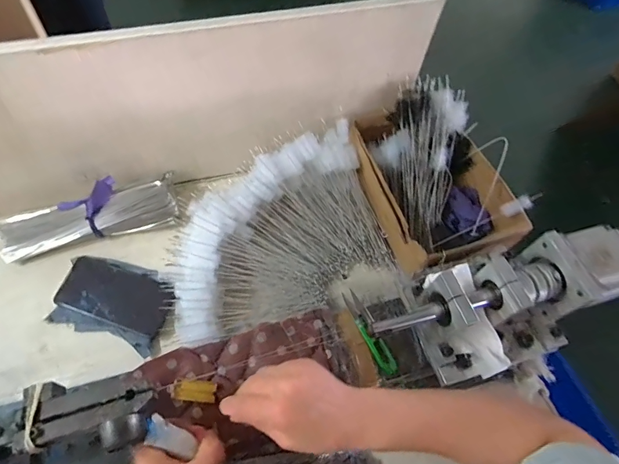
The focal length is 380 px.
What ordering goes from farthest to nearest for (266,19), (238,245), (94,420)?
(238,245) > (266,19) > (94,420)

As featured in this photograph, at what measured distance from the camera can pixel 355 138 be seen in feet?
2.10

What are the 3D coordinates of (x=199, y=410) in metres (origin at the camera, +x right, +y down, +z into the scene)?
(-0.129, 0.208, 0.437)

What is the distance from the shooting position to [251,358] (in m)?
0.46

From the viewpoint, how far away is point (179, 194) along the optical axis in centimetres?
66.7

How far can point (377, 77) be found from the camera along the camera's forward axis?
626 mm

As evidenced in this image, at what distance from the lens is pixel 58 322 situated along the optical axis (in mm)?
520

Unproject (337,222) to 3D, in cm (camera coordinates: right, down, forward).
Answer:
(4.4, -1.6, 62.1)

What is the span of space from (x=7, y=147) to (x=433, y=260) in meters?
0.61

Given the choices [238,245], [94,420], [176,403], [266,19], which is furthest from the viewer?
[238,245]

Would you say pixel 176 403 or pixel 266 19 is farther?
pixel 266 19

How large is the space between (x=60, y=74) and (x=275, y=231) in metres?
0.35

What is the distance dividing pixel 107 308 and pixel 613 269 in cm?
64.2

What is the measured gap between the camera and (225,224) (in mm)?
545

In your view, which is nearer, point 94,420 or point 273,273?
point 94,420

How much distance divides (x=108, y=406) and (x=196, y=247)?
0.768ft

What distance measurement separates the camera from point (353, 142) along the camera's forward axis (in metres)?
0.64

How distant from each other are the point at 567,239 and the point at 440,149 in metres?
0.24

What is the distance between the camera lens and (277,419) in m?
0.32

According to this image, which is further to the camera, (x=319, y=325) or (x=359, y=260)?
(x=359, y=260)

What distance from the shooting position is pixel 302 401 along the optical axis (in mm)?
320

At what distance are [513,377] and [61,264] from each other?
673 millimetres

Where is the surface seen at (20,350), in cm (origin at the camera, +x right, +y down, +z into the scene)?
(-39.6, 16.2, 50.0)
